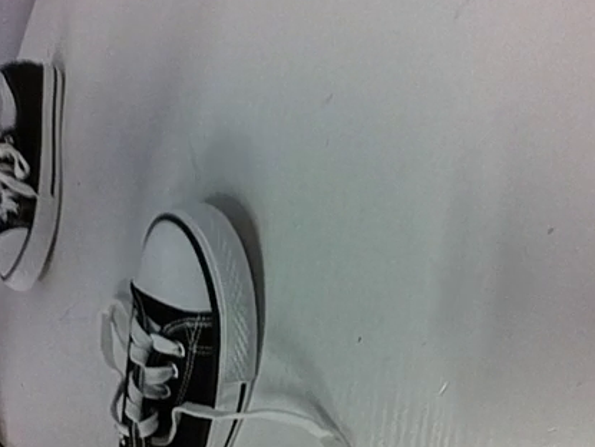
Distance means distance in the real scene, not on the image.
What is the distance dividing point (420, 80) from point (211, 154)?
0.145 m

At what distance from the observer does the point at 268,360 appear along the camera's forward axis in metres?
0.259

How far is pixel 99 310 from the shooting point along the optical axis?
377 millimetres

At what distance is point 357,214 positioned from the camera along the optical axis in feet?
0.777

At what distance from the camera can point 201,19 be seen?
348 millimetres

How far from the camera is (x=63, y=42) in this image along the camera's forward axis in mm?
534

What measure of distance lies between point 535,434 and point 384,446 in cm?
7.1

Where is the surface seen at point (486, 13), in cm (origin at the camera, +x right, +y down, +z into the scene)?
(8.7, -10.1, 20.8)

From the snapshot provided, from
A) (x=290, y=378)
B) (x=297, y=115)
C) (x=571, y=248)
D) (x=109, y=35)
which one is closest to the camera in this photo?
(x=571, y=248)

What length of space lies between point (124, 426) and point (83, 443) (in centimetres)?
16.2

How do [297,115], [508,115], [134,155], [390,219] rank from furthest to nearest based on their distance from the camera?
[134,155]
[297,115]
[390,219]
[508,115]

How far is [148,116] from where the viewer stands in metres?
0.370

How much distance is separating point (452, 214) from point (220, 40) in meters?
0.212

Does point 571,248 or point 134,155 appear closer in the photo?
point 571,248

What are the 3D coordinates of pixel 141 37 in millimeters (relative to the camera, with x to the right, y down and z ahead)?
(-139, -165, 404)

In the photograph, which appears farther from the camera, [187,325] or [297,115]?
[297,115]

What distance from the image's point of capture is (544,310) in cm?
17.5

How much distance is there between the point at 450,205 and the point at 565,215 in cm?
5.1

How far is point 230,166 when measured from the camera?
300mm

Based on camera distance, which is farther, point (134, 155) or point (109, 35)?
point (109, 35)

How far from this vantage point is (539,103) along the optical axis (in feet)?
0.615

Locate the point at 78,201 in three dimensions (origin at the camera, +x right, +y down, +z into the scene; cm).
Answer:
(-20.2, -2.3, 42.7)

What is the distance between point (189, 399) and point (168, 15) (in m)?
0.303
